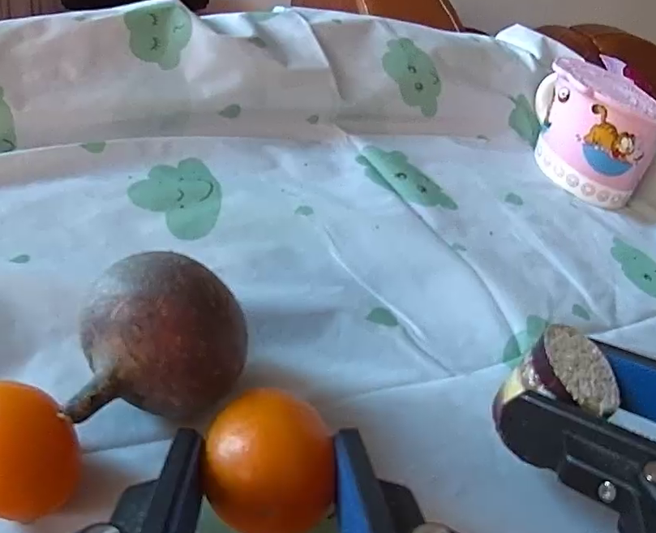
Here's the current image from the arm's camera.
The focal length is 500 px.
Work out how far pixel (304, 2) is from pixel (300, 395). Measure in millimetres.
1775 mm.
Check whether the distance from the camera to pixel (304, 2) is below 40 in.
No.
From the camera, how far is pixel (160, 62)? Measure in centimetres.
27.0 cm.
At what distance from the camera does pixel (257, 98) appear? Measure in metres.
0.286 m.
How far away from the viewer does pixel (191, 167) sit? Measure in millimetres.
245 mm.
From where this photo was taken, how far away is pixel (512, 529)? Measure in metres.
0.129 m.
